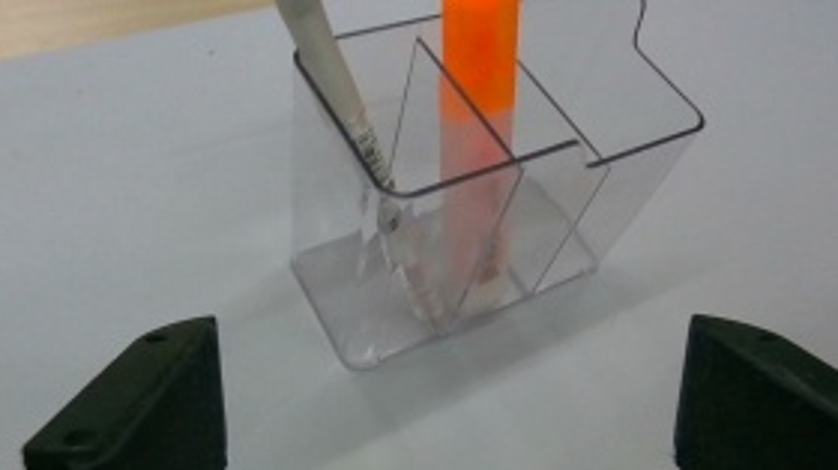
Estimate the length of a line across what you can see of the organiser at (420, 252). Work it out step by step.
Real size: about 14.0 cm
Opposite edges: (295, 226), (664, 76)
Size in pixels = sqrt((664 - 295)^2 + (226 - 76)^2) = 398 px
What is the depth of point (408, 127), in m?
0.221
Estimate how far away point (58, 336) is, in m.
0.232
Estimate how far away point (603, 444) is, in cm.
24.4
